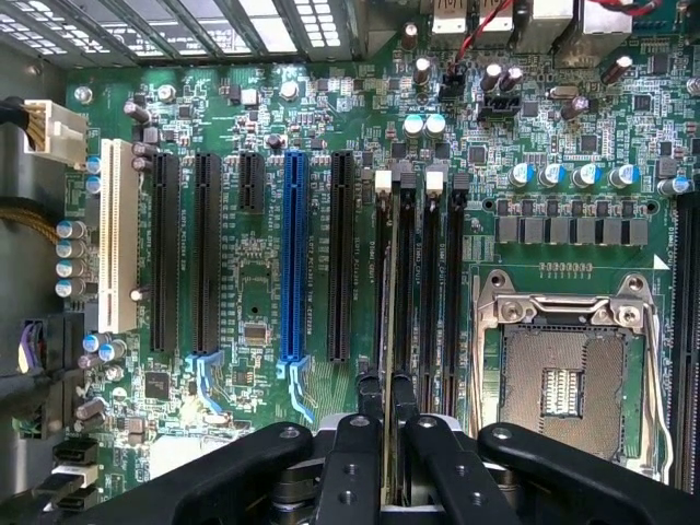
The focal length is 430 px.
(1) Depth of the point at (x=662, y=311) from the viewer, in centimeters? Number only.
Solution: 17.7
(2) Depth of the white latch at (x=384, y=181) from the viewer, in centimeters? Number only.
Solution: 17.1
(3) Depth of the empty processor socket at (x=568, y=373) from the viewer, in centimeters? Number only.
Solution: 18.1
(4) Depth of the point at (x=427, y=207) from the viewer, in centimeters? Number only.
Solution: 18.2
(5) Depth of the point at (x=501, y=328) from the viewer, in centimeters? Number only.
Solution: 18.4
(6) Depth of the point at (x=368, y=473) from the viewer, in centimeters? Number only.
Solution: 8.3
